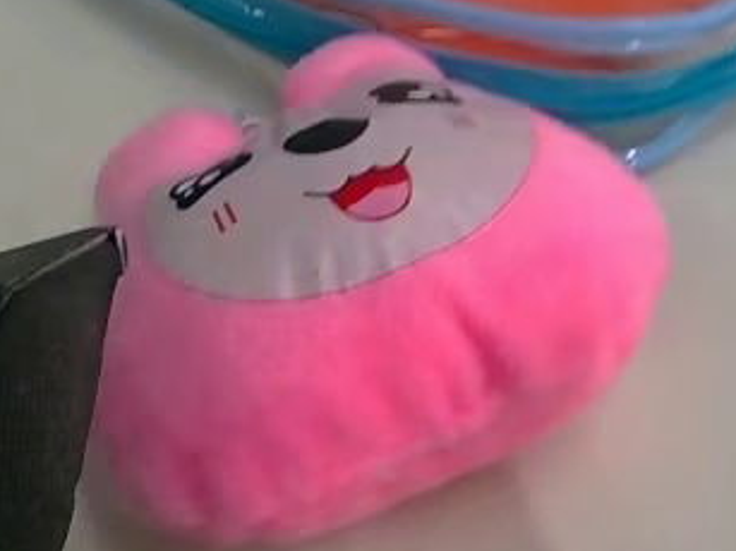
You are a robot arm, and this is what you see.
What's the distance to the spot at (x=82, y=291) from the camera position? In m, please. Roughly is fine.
~0.09 m
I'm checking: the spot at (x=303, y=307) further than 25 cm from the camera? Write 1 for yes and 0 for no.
0
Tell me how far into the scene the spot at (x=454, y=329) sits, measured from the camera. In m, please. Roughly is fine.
~0.14 m
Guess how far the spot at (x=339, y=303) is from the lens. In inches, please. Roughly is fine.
~5 in
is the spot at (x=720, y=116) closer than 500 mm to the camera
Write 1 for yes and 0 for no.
1
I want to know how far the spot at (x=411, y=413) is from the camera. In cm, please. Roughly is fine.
~14 cm
